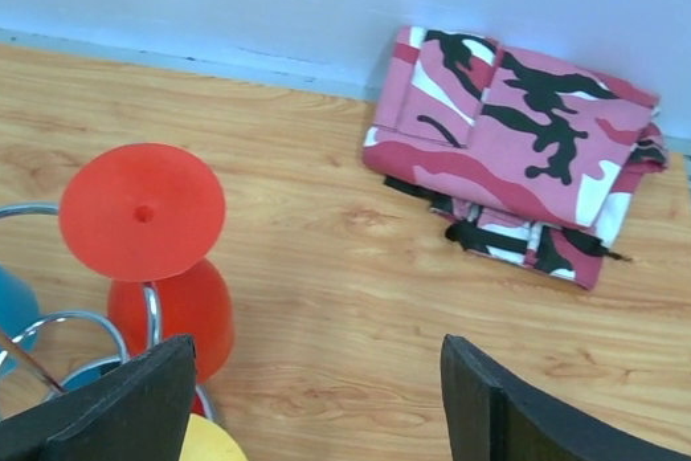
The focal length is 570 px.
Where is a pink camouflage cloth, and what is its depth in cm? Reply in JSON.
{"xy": [518, 137], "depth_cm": 53.1}
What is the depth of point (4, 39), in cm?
62.0
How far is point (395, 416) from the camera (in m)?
0.481
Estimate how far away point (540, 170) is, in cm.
52.3
